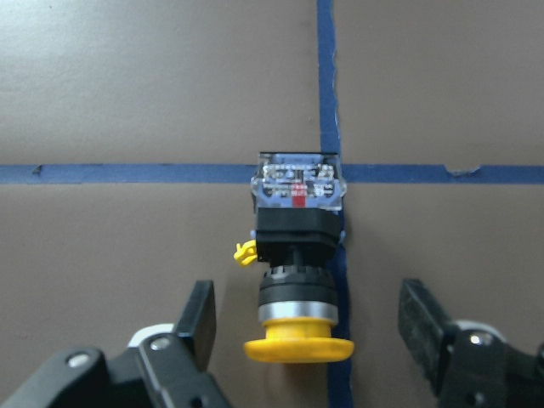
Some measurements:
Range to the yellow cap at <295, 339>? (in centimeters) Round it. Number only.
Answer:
13
